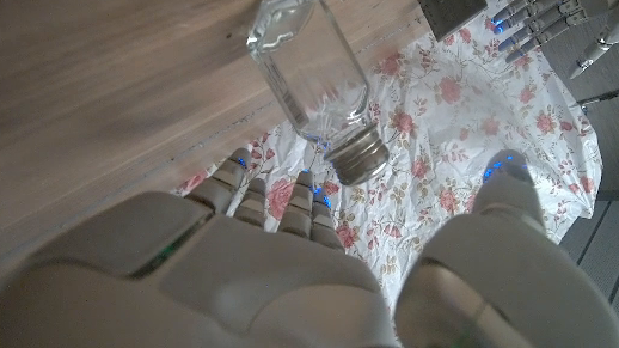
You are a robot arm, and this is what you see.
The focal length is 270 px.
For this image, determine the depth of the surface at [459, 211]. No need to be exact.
About 0.74 meters

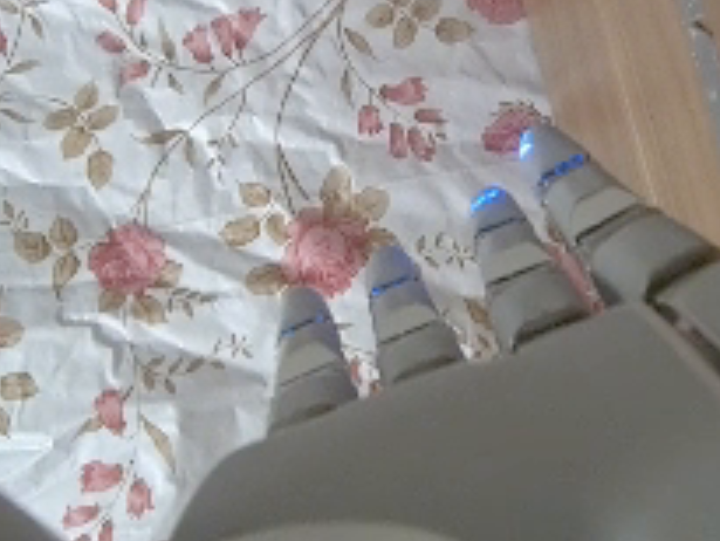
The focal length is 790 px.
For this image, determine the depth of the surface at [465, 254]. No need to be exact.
About 0.51 meters

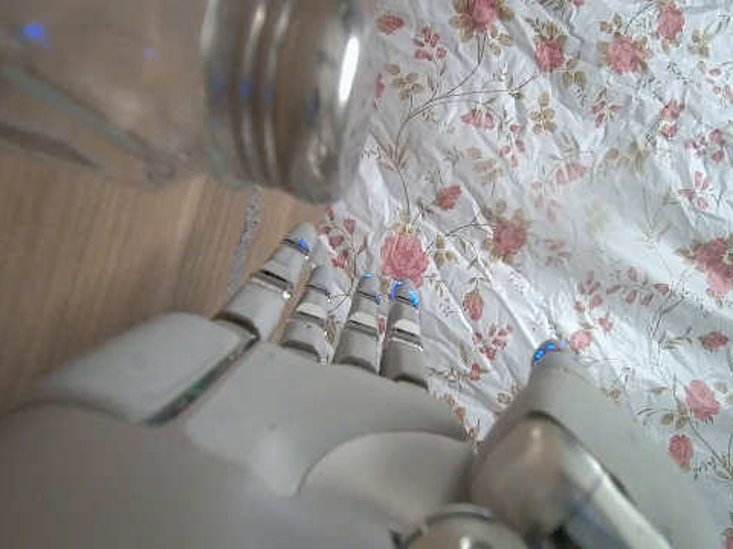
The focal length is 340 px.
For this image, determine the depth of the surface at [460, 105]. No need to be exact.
About 0.55 meters

